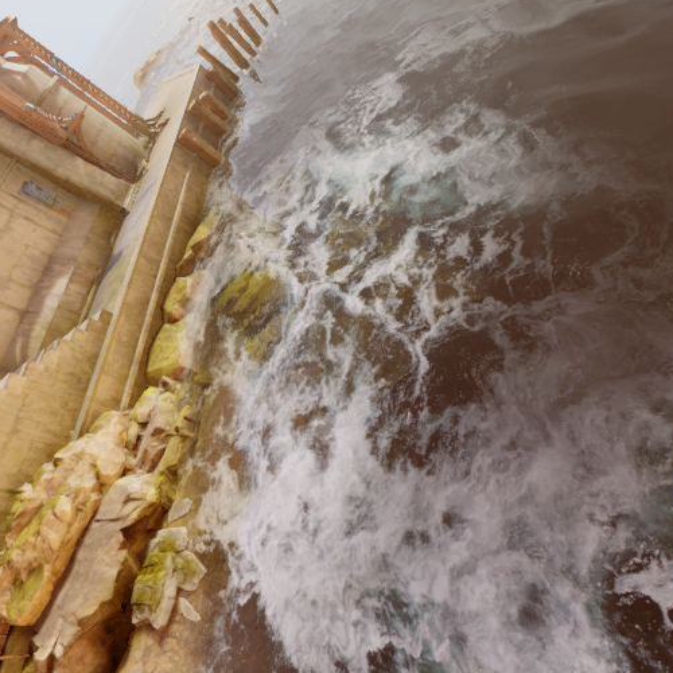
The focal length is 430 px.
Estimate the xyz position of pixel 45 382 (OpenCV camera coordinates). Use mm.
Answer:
(-5871, 929, 8809)

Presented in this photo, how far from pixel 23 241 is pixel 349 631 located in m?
12.7

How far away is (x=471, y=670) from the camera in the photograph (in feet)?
14.5

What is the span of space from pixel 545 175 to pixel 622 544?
4.97m

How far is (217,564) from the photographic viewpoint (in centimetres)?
704

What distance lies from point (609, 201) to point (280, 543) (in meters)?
6.68

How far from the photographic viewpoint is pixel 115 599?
7.03 metres

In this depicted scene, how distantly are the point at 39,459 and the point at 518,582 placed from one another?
27.7ft

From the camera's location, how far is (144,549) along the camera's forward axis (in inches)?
303

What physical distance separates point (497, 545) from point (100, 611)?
6.30 m

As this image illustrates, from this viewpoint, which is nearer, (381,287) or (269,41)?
(381,287)

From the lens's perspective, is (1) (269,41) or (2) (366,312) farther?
(1) (269,41)

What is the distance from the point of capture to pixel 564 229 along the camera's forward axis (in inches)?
229

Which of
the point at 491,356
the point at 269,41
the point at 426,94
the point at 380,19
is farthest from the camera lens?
the point at 269,41

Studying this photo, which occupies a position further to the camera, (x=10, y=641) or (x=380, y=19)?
(x=380, y=19)

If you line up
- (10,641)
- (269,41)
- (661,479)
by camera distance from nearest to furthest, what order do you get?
(661,479) → (10,641) → (269,41)

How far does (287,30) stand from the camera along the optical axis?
1908 cm

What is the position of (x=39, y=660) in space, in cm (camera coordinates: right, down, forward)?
(-453, 495, 674)

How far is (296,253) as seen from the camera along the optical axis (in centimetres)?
980

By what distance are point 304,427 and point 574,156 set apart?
581cm

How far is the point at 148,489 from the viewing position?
8193 mm

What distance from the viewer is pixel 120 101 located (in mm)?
56982

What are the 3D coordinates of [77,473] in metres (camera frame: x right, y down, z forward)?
(-4.87, 2.56, 8.23)
